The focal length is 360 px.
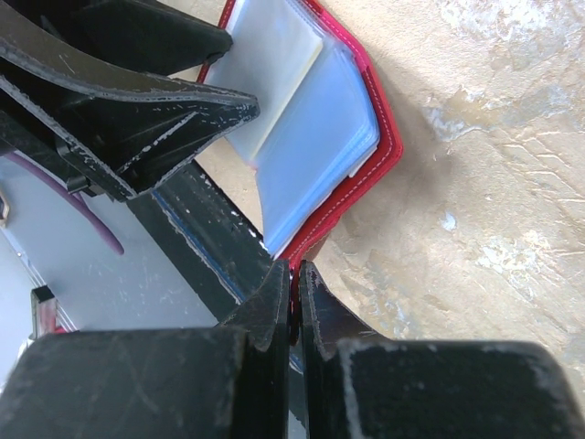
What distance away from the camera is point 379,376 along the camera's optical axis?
3.1 cm

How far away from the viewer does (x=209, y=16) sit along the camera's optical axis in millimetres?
223

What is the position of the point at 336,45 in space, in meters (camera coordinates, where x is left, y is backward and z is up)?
(-0.018, -0.170, 0.085)

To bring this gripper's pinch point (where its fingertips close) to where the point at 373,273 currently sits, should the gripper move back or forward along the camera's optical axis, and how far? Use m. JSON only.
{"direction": "forward", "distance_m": 0.067}

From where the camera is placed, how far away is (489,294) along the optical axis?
0.583ft

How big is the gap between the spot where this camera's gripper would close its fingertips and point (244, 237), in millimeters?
129

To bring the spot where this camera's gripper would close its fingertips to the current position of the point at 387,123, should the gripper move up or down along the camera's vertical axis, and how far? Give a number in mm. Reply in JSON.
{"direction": "up", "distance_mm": 58}

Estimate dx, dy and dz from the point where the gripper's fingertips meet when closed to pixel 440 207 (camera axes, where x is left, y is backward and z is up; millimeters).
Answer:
(-71, -28, 27)

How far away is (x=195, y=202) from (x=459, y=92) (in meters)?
0.212

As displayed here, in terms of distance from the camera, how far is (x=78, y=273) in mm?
519

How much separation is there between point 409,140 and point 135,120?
128 mm

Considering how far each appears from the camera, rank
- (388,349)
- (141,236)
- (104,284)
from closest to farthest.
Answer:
(388,349), (141,236), (104,284)

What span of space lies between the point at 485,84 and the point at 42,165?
0.631ft

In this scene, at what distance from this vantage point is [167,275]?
357 millimetres

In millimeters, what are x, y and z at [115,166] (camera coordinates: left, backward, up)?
(84, -164, 27)

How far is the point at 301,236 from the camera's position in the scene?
0.586 feet

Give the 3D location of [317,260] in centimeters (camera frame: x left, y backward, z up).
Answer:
(-1.2, -23.9, -2.3)

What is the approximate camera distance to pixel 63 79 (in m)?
0.118

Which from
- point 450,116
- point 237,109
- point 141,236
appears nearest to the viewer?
point 450,116

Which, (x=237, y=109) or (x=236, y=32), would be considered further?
(x=236, y=32)

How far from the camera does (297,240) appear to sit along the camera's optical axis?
0.181m

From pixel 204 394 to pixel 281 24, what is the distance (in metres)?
0.195

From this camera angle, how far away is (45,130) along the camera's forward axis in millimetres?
145

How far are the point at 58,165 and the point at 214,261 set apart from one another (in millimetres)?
159

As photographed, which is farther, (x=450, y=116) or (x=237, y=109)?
(x=237, y=109)

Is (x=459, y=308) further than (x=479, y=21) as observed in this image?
Yes

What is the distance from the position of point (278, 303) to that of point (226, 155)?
182mm
